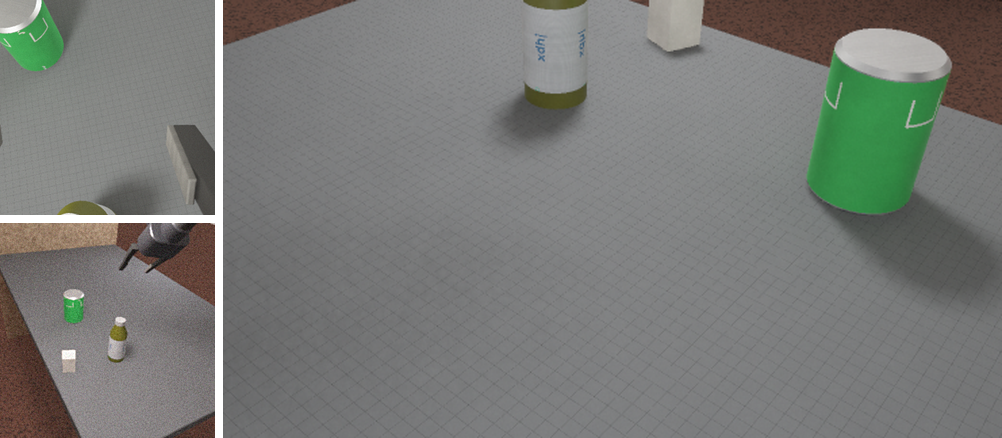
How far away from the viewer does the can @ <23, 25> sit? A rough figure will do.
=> about 361 millimeters
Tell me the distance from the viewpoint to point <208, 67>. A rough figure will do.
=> about 429 millimeters
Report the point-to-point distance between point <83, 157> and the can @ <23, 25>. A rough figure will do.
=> about 178 millimeters
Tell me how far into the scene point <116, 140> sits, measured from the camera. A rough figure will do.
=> about 413 millimeters
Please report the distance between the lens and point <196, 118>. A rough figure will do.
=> about 408 millimeters
